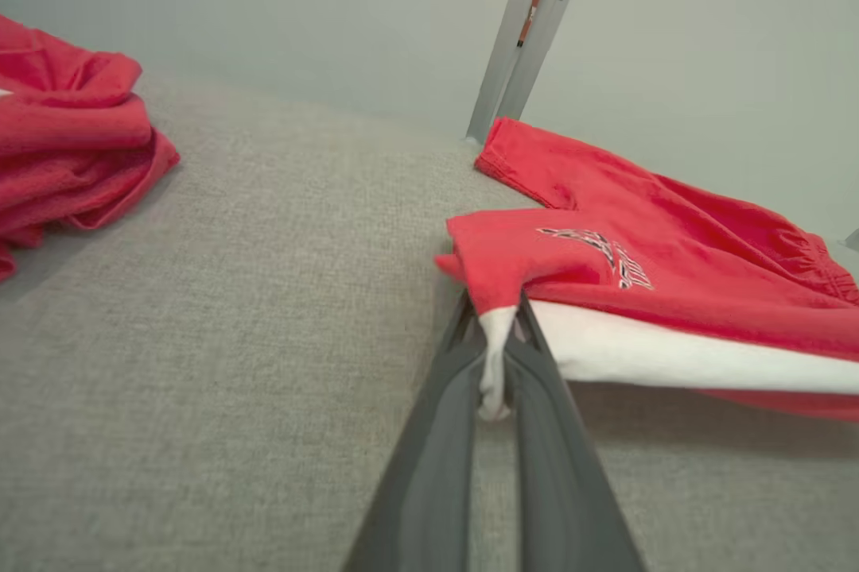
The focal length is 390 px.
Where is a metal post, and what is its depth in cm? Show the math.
Location: (517, 63)
Opposite edges: (489, 57), (536, 77)
Apparent span = √((536 - 489)² + (77 - 57)²) = 51 px
Physical span ≈ 7.6 cm
Distance from the camera = focal length · physical span / apparent span = 390 · 7.6 / 51 = 58.1 cm
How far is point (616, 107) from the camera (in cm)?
62.7
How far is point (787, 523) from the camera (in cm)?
15.9
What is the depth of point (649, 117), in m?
0.646
